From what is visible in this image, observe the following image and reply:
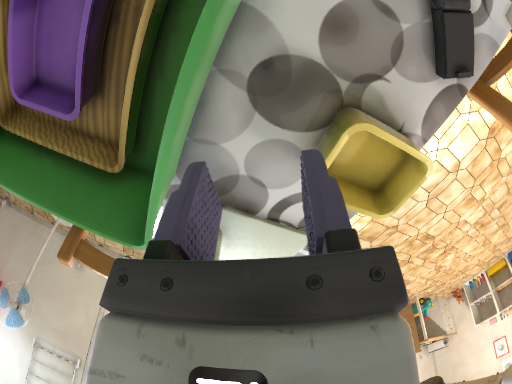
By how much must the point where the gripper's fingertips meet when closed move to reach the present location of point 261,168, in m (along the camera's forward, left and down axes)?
(0.204, -0.007, -0.028)

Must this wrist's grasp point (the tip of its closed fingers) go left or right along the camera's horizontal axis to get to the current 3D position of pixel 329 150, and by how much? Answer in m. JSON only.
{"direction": "right", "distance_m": 0.083}

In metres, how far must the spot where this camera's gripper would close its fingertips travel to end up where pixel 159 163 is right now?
0.085

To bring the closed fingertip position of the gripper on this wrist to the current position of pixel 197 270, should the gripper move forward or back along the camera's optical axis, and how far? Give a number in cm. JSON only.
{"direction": "back", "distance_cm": 6.4}

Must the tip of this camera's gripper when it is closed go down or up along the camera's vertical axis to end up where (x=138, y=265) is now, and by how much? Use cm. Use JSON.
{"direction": "down", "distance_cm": 3.0}

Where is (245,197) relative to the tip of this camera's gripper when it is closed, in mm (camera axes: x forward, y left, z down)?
(246, 17, 14)

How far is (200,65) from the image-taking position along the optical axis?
15.9 centimetres

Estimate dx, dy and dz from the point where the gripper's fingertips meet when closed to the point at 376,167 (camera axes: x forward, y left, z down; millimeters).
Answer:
(186, -176, -31)

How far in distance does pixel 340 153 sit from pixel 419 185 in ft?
0.396

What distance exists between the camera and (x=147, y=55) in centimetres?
20.5

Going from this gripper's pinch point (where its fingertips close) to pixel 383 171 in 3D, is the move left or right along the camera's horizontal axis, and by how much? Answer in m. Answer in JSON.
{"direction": "right", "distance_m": 0.190}

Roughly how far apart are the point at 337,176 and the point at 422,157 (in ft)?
0.417

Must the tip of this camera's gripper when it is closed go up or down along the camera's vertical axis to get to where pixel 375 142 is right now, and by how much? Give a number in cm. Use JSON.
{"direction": "up", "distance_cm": 6.1}

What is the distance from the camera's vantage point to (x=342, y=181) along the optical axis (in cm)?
33.4

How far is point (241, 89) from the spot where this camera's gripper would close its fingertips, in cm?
16.8

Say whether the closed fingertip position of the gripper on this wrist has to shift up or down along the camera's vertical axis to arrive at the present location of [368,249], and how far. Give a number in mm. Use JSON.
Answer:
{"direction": "down", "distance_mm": 22}

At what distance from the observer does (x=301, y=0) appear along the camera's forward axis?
0.181 m

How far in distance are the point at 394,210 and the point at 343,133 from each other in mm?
161

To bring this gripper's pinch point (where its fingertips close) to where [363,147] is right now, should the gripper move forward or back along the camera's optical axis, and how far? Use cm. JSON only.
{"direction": "forward", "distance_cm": 16.5}

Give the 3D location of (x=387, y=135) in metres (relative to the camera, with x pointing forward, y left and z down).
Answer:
(0.224, -0.141, -0.061)
